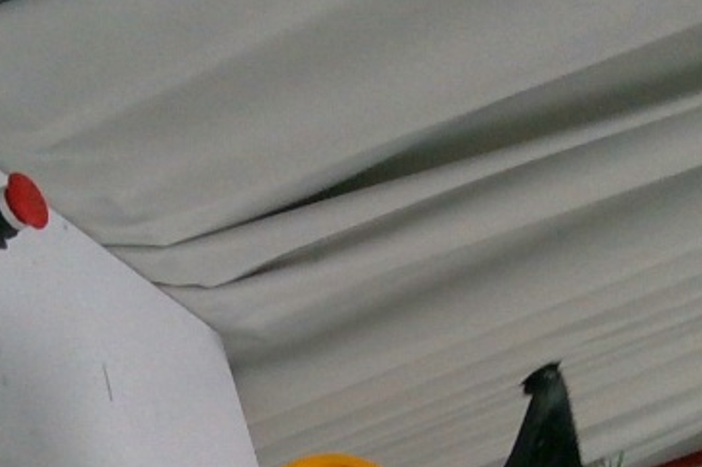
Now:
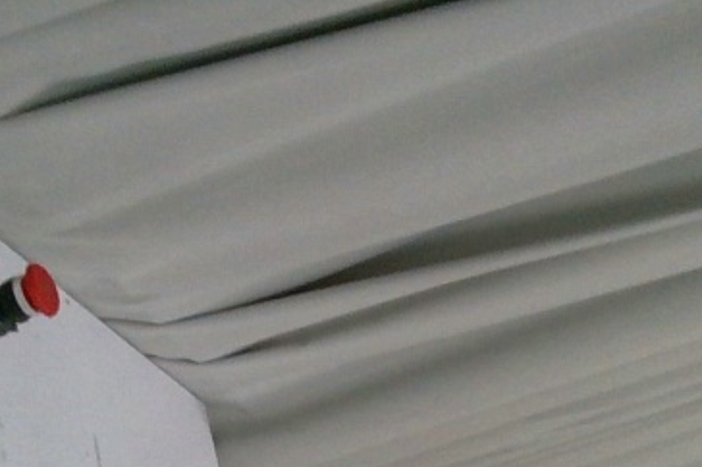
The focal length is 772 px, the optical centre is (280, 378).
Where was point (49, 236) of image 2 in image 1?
[36, 152]
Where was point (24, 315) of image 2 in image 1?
[11, 229]
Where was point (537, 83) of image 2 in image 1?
out of view
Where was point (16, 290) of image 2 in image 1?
[0, 202]
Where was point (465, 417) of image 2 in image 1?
[488, 333]
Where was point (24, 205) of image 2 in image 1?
[5, 117]
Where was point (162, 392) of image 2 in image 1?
[173, 320]
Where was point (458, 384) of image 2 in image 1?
[479, 298]
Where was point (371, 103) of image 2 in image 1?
out of view
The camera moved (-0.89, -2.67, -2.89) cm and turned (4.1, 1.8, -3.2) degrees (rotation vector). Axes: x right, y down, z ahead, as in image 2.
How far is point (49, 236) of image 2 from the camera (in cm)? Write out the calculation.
In image 1: (36, 152)
Lens distortion: small
Without the rotation = (36, 152) rotated by (-4.1, -1.8, 3.2) degrees = (25, 195)
Shift in y = 195 - 236 = -41 px
Pixels from centre = 195 - 378 = -183 px
Depth = (focal length · move down - pixels from centre · move ahead) / shift = (772 · (-2.67) - (-183) · (-2.89)) / (-41) = (-2061.24 - 528.87) / (-41) = -2590.11 / (-41) = 63.2 cm
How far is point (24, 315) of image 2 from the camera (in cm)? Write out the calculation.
In image 1: (11, 229)
Lens distortion: small
Without the rotation = (11, 229) rotated by (-4.1, -1.8, 3.2) degrees = (-6, 269)
Shift in y = 269 - 315 = -46 px
Pixels from centre = 269 - 378 = -109 px
Depth = (focal length · move down - pixels from centre · move ahead) / shift = (772 · (-2.67) - (-109) · (-2.89)) / (-46) = (-2061.24 - 315.01) / (-46) = -2376.25 / (-46) = 51.7 cm
